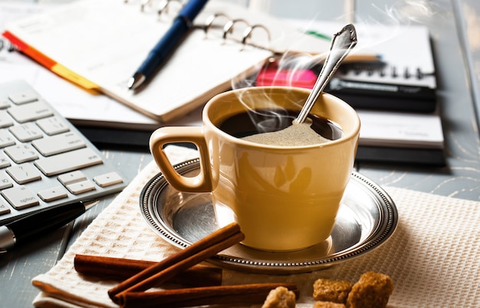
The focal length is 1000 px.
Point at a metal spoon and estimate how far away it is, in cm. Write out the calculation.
Pixel: (330, 66)
Edge pixels: (298, 122), (353, 25)
Apparent size = √((353 - 298)² + (122 - 25)²) = 112 px
Physical size ≈ 6.2 cm
Distance from the camera = focal length × physical size / apparent size = 1000 × 6.2 / 112 = 55.4 cm
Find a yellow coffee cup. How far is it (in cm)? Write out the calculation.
Pixel: (266, 171)
Edge pixels: (151, 135), (344, 189)
Apparent size = √((344 - 151)² + (189 - 135)²) = 200 px
Physical size ≈ 10.4 cm
Distance from the camera = focal length × physical size / apparent size = 1000 × 10.4 / 200 = 52.0 cm
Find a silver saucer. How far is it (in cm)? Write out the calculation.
Pixel: (200, 221)
Edge pixels: (145, 217), (391, 233)
Apparent size = √((391 - 145)² + (233 - 217)²) = 247 px
Physical size ≈ 13.7 cm
Distance from the camera = focal length × physical size / apparent size = 1000 × 13.7 / 247 = 55.5 cm
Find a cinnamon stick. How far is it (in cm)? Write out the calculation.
Pixel: (141, 265)
Edge pixels: (73, 262), (221, 279)
Apparent size = √((221 - 73)² + (279 - 262)²) = 149 px
Physical size ≈ 7.5 cm
Distance from the camera = focal length × physical size / apparent size = 1000 × 7.5 / 149 = 50.3 cm
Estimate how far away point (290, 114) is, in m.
0.558
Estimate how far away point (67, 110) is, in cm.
71.9
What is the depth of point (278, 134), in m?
0.539
